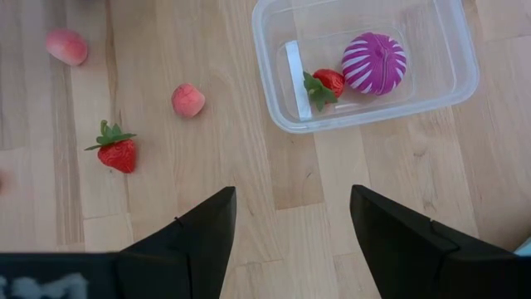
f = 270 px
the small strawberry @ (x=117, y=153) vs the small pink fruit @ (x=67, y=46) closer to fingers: the small strawberry
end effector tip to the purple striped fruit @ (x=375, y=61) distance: 17 cm
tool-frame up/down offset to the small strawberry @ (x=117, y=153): 3 cm down
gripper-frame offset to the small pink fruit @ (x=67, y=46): 20 cm to the left, 6 cm up, 17 cm forward
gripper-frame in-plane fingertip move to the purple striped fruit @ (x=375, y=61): 8 cm to the right, 5 cm up
